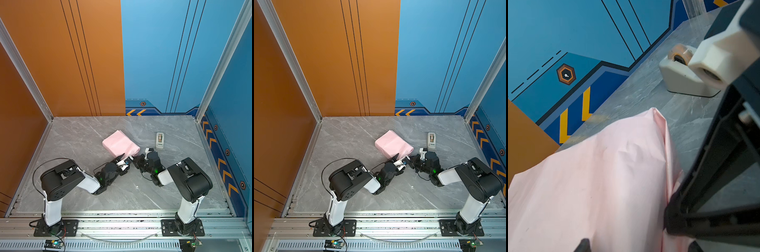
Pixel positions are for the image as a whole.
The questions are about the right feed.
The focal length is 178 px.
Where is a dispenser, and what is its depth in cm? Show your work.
Pixel: (682, 74)
Edge pixels: (671, 50), (696, 96)
Size in the image = sqrt((696 - 671)**2 + (96 - 50)**2) = 52 px
Real size ~ 8.2 cm
Depth = focal length * real size / size in the image = 178 * 8.2 / 52 = 28.1 cm
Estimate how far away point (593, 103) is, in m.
0.51
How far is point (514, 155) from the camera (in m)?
0.43
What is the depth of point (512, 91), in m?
0.40
